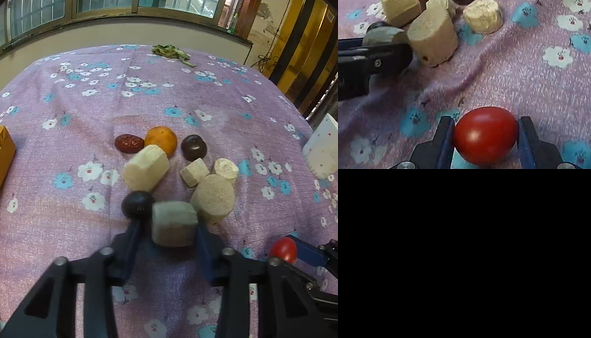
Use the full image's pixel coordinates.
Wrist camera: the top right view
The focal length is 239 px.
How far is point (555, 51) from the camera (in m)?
0.162
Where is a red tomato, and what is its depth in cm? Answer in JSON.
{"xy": [487, 134], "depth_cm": 10.3}
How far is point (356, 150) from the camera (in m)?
0.145
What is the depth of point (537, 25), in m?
0.177
